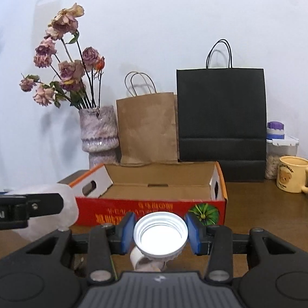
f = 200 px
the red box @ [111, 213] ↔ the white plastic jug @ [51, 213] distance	22.7 cm.
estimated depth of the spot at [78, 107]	65.8 cm.
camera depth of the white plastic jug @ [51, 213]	13.5 cm.
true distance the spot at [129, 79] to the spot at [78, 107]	20.7 cm.
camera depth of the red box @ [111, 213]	35.3 cm.
